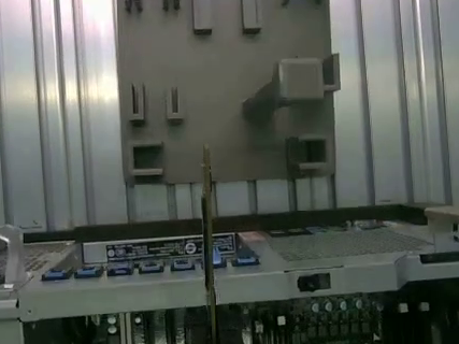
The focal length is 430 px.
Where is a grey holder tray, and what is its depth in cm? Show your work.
Pixel: (230, 67)
Endpoints: (118, 73), (337, 62)
Span in the image = √((337 - 118)² + (73 - 62)²) = 219 px
Actual span ≈ 20.2 cm
Depth = focal length × actual span / span in the image = 430 × 20.2 / 219 = 39.7 cm
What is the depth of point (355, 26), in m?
0.424
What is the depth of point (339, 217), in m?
0.403
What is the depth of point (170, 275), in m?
0.259
